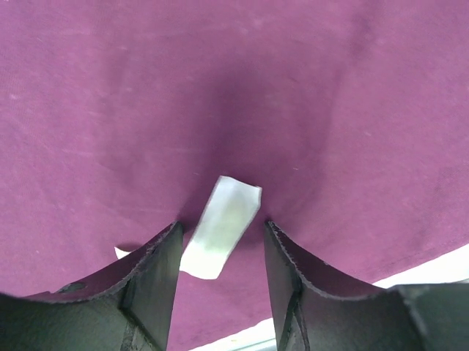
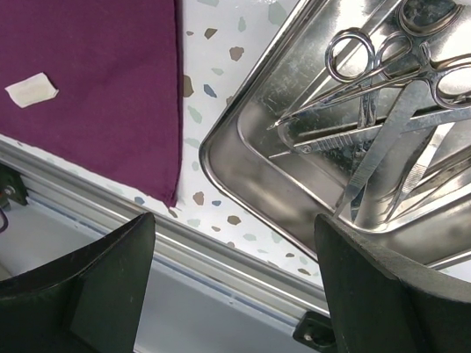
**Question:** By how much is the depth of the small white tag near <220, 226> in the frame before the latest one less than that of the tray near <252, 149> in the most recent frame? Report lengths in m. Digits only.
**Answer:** 0.116

